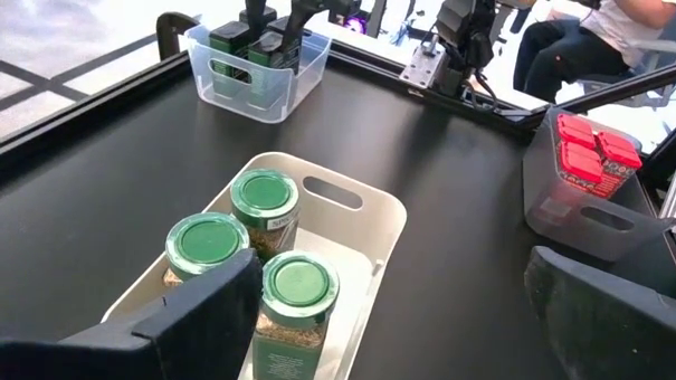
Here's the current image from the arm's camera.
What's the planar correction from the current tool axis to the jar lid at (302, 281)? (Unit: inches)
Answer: To line the gripper up with the jar lid at (302, 281) in its own frame, it should move 1.7 in to the left and 2.0 in down.
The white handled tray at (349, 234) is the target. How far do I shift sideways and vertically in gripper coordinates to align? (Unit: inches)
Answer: The alignment correction needed for the white handled tray at (349, 234) in the gripper's own frame is 0.9 in to the left and 3.5 in down.
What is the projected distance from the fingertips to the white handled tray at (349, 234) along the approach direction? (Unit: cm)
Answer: Roughly 21.9 cm.
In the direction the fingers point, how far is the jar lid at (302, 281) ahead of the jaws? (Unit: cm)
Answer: 7.7 cm more.
